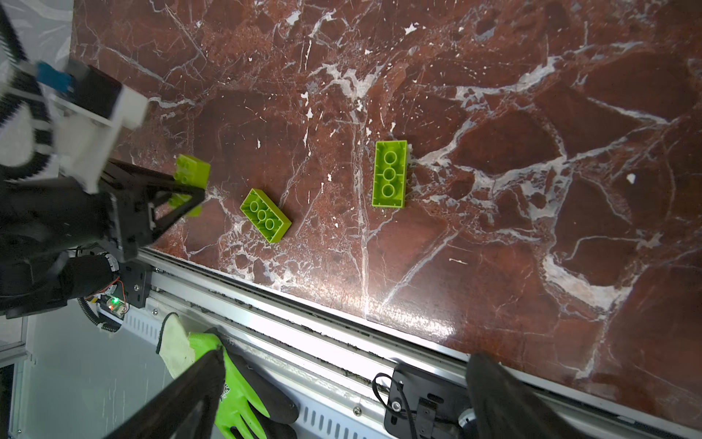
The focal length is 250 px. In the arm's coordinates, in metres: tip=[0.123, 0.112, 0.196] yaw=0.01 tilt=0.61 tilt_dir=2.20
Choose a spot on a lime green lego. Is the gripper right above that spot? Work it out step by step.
Lime green lego: pixel (259, 209)
Spot straight below the gripper: (404, 272)
Error right in the picture ~ -0.176 m
Error up in the picture ~ 0.069 m
Picture right, in the arm's axes = (cos(yaw), sin(yaw)) = (cos(0.01), sin(0.01)) = (1.000, 0.010)
Picture up, in the arm's axes = (-sin(yaw), cos(yaw)) = (-0.010, 1.000)
Move = error right * picture right + error up * picture up = -0.176 * (1.000, 0.010) + 0.069 * (-0.010, 1.000) = (-0.177, 0.067) m
New position = tip + move = (0.123, 0.112) + (-0.177, 0.067) = (-0.054, 0.179) m
Length of the move = sqrt((-0.177)**2 + 0.067**2) = 0.189 m
Lined up (within 0.02 m)? 0.189 >= 0.02, so no
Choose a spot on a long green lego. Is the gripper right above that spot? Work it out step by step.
Long green lego: pixel (191, 174)
Spot straight below the gripper: (404, 272)
Error right in the picture ~ -0.233 m
Error up in the picture ~ 0.105 m
Picture right, in the arm's axes = (cos(yaw), sin(yaw)) = (cos(0.01), sin(0.01)) = (1.000, 0.010)
Picture up, in the arm's axes = (-sin(yaw), cos(yaw)) = (-0.010, 1.000)
Move = error right * picture right + error up * picture up = -0.233 * (1.000, 0.010) + 0.105 * (-0.010, 1.000) = (-0.234, 0.103) m
New position = tip + move = (0.123, 0.112) + (-0.234, 0.103) = (-0.111, 0.215) m
Length of the move = sqrt((-0.234)**2 + 0.103**2) = 0.256 m
Lined up (within 0.02 m)? 0.256 >= 0.02, so no
